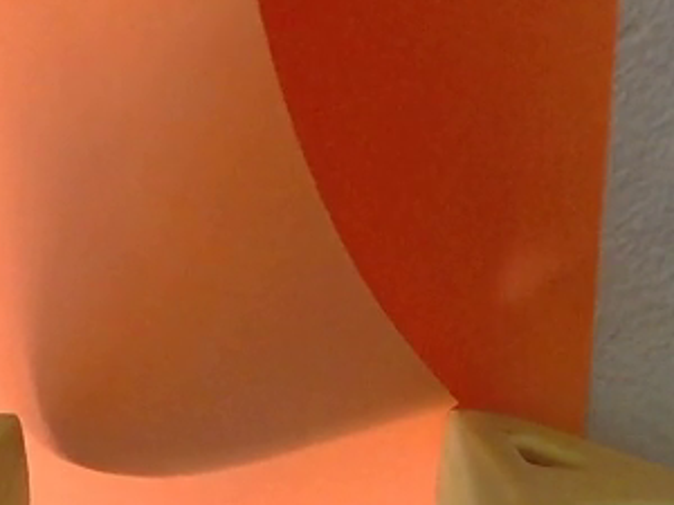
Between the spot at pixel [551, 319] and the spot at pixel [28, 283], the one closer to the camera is the spot at pixel [551, 319].
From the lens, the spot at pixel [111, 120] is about 4.5 inches away.
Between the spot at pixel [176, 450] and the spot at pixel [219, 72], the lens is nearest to the spot at pixel [219, 72].
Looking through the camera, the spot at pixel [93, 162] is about 4.7 inches away.
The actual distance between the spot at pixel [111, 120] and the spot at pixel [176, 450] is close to 2.1 inches.
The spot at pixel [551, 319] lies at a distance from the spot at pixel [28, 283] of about 3.3 inches.
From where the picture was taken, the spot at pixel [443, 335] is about 4.0 inches away.
